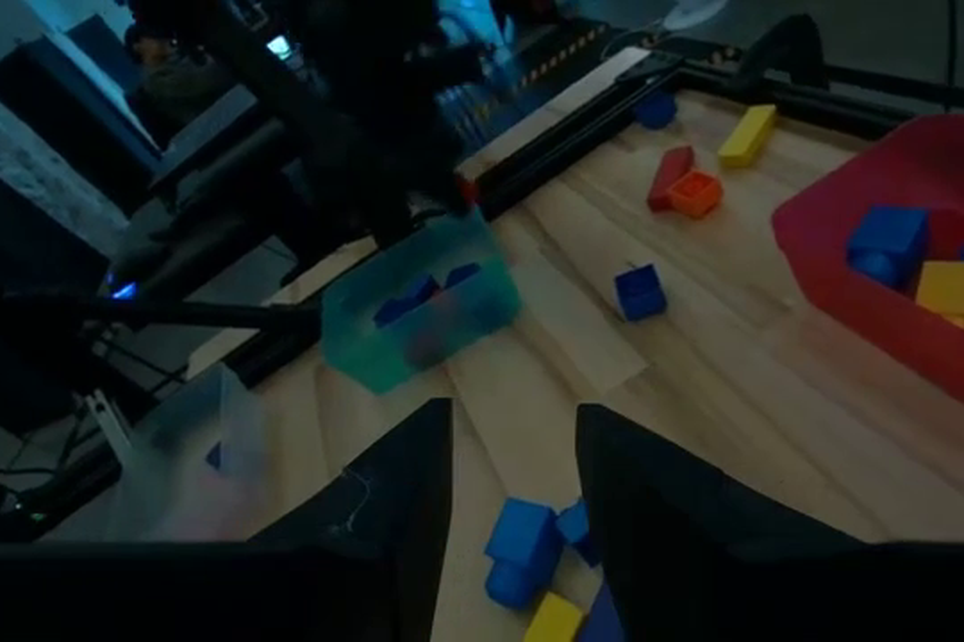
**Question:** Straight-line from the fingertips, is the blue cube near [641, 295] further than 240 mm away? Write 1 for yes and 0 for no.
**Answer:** 1

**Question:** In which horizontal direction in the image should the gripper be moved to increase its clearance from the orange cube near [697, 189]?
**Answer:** left

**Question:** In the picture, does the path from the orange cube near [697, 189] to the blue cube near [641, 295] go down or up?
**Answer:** down

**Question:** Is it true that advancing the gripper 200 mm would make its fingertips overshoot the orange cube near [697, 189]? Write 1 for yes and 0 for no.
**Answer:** 0

